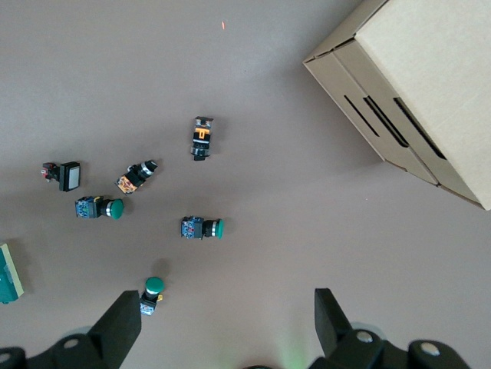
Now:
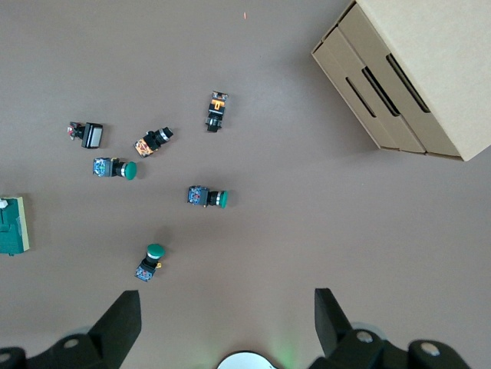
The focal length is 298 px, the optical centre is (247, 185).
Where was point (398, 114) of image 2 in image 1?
[407, 145]
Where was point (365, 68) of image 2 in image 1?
[368, 97]
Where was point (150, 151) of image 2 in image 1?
[135, 188]
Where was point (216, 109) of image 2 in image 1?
[201, 138]
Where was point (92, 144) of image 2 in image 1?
[70, 186]
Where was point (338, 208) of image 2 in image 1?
[342, 226]
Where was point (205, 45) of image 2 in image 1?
[180, 64]
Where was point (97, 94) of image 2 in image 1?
[67, 130]
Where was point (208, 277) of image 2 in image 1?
[212, 303]
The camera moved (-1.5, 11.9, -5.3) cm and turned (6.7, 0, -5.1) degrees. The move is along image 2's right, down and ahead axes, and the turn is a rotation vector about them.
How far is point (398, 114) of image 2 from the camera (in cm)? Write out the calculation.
Match in image 1: (407, 145)
Lens distortion: small
Without the rotation = (407, 145) rotated by (-6.7, 0, 5.1) degrees = (407, 194)
Shift in y = 194 - 114 = 80 px
Pixels from centre = 194 - 185 = 9 px
Depth = (focal length * move down - pixels from centre * move ahead) / shift = (298 * 11.9 - 9 * (-5.3)) / 80 = (3546.2 - (-47.7)) / 80 = 3593.9 / 80 = 44.9 cm
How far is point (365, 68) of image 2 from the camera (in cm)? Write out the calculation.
Match in image 1: (368, 97)
Lens distortion: small
Without the rotation = (368, 97) rotated by (-6.7, 0, 5.1) degrees = (371, 144)
Shift in y = 144 - 68 = 76 px
Pixels from centre = 144 - 185 = -41 px
Depth = (focal length * move down - pixels from centre * move ahead) / shift = (298 * 11.9 - (-41) * (-5.3)) / 76 = (3546.2 - 217.3) / 76 = 3328.9 / 76 = 43.8 cm
